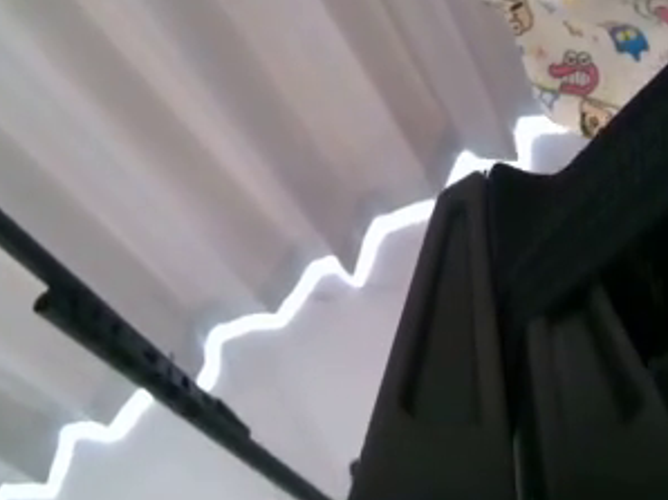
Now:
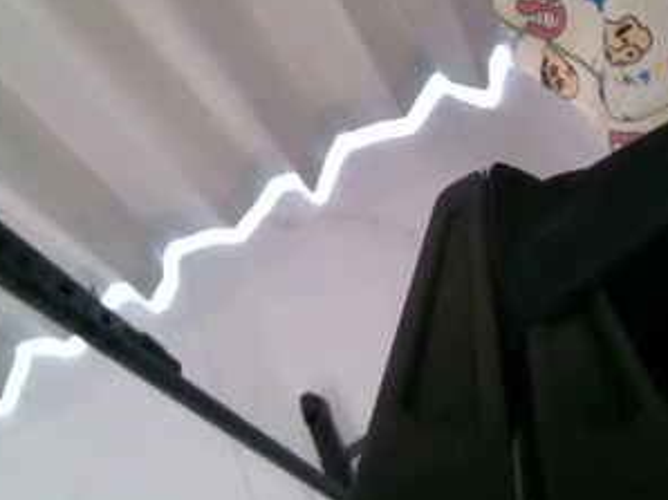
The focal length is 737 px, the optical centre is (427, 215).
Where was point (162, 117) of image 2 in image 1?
[209, 203]
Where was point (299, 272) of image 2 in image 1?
[340, 349]
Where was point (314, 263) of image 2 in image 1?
[356, 340]
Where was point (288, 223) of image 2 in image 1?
[329, 297]
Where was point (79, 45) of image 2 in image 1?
[136, 138]
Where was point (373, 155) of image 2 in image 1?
[409, 235]
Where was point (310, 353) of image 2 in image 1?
[355, 428]
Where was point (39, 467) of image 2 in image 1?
out of view
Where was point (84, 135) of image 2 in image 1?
[136, 223]
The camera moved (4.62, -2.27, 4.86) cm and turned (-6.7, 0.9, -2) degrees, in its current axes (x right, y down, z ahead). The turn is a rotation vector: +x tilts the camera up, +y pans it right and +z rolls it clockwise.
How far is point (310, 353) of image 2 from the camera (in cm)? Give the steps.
Match in image 1: (355, 428)
Lens distortion: small
Without the rotation = (355, 428) rotated by (6.7, -0.9, 2) degrees = (340, 335)
Shift in x = 340 − 310 = 30 px
Pixels from centre = 340 − 427 = -87 px
Depth = (focal length × move right − pixels from centre × move ahead) ÷ shift = (737 × 4.62 − (-87) × 4.86) ÷ 30 = (3404.94 − (-422.82)) ÷ 30 = 3827.76 ÷ 30 = 127.6 cm
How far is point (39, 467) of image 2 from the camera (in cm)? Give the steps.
Match in image 1: out of view, so can't triangulate
Estimated depth ≈ 131.7 cm
